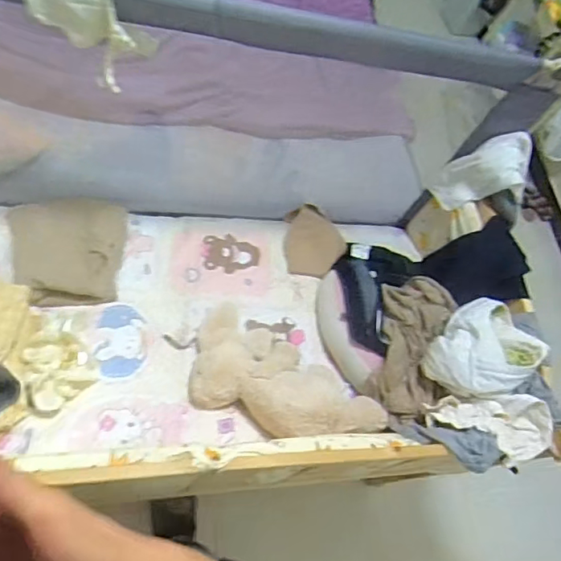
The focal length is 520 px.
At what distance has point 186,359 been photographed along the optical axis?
1034 mm

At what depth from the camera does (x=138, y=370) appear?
1008 millimetres

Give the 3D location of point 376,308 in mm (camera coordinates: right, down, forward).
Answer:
(195, 56, 1065)

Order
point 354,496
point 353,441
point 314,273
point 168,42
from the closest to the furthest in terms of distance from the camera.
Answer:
point 353,441
point 314,273
point 168,42
point 354,496

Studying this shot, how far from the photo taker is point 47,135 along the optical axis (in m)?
1.012

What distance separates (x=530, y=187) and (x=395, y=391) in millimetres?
1655

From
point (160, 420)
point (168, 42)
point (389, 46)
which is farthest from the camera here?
point (168, 42)

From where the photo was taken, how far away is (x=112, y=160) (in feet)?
3.560

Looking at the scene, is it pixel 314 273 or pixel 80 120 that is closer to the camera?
pixel 80 120

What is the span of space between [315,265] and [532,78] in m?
0.560

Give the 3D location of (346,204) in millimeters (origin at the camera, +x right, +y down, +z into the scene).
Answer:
(180, -209, 1444)

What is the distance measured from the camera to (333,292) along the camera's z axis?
3.719 ft

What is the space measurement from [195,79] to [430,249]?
0.712 m

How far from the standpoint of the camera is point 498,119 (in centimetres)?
105.9

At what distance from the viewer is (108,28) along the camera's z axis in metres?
0.745

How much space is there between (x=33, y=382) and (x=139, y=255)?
12.94 inches

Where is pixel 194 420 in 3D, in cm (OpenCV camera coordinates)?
(-16.1, 26.1, 97.7)

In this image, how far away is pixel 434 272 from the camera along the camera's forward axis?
1150mm

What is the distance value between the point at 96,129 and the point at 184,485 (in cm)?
71.2

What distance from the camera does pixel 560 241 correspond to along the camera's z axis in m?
2.192

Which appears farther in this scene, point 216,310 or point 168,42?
point 168,42

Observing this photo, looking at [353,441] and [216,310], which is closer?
[353,441]

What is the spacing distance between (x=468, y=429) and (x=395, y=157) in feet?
2.435
